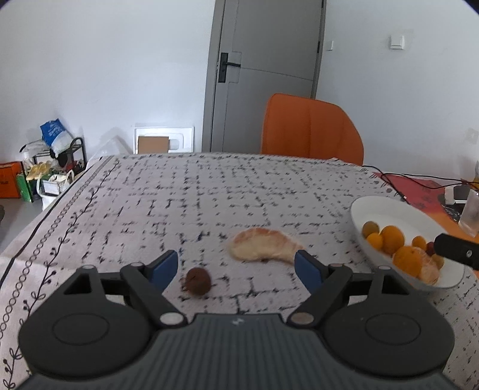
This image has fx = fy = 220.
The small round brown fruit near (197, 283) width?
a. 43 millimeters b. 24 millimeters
b
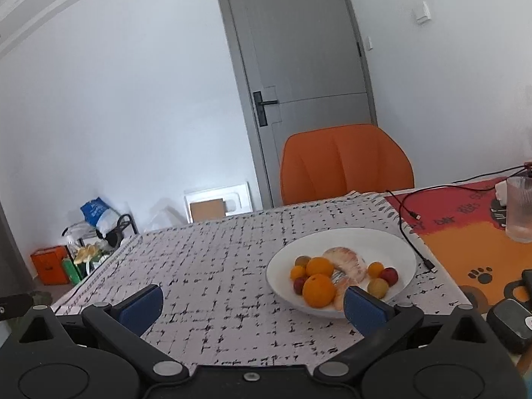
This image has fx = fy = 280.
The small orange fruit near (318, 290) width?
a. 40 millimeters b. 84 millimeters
a
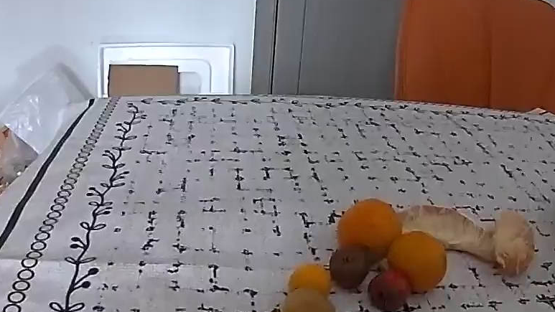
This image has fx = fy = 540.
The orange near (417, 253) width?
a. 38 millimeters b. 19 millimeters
a
